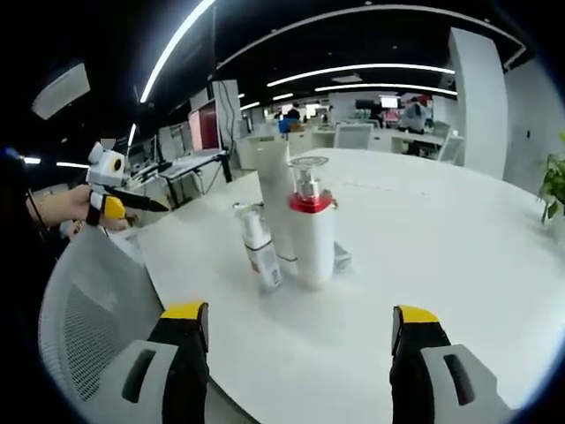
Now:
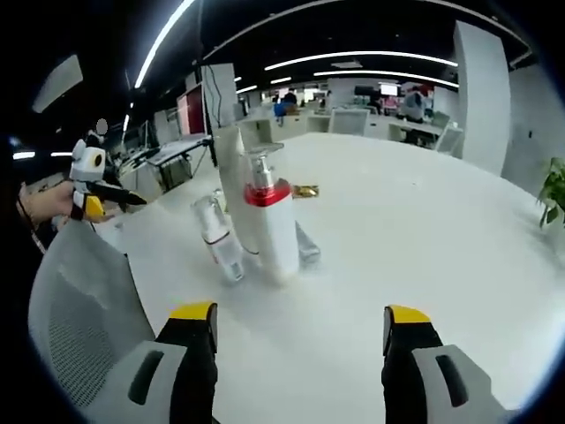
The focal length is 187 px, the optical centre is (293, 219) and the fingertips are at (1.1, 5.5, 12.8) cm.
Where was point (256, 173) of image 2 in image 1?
[304, 183]
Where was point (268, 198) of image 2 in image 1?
[316, 206]
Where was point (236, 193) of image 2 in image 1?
[282, 202]
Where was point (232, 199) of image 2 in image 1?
[276, 207]
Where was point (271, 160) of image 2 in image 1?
[316, 172]
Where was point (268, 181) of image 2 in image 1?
[315, 191]
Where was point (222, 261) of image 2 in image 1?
[263, 267]
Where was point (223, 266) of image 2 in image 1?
[264, 272]
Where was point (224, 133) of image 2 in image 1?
[269, 145]
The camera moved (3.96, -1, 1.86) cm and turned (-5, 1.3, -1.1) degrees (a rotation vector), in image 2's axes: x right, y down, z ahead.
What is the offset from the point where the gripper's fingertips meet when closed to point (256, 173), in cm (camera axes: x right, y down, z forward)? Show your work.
In image 1: (304, 183)
Lens distortion: small
Without the rotation = (304, 183) rotated by (5, -1.3, 1.1) degrees = (301, 166)
Parallax in x = 301 - 256 = 45 px
Pixels from centre = 301 - 293 = 8 px
Depth = (focal length * move right - pixels from centre * move ahead) / parallax = (187 * 3.96 - 8 * 1.86) / 45 = (740.52 - 14.88) / 45 = 725.64 / 45 = 16.1 cm
Right of the camera ~ -3.3 cm
Down from the camera ~ -4.1 cm
Offset = (right, down, depth) - fingertips = (-3.3, -4.1, 16.1) - (1.1, 5.5, 12.8) = (-4.4, -9.6, 3.3) cm
Would the fingertips close on that exact spot? no
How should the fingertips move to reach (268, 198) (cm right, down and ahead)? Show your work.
In image 1: (316, 206)
Lens distortion: small
Without the rotation = (316, 206) rotated by (5, -1.3, 1.1) degrees = (312, 190)
Parallax in x = 312 - 268 = 44 px
Pixels from centre = 312 - 293 = 19 px
Depth = (focal length * move right - pixels from centre * move ahead) / parallax = (187 * 3.96 - 19 * 1.86) / 44 = (740.52 - 35.34) / 44 = 705.18 / 44 = 16.0 cm
Right of the camera = (x - centre x) * depth / focal length = (268 - 293) * 16.0 / 187 = -2.1 cm
Down from the camera = (y - centre y) * depth / focal length = (198 - 219) * 16.0 / 187 = -1.8 cm
Offset = (right, down, depth) - fingertips = (-2.1, -1.8, 16.0) - (1.1, 5.5, 12.8) = (-3.2, -7.3, 3.2) cm
Would the fingertips close on that exact spot? no
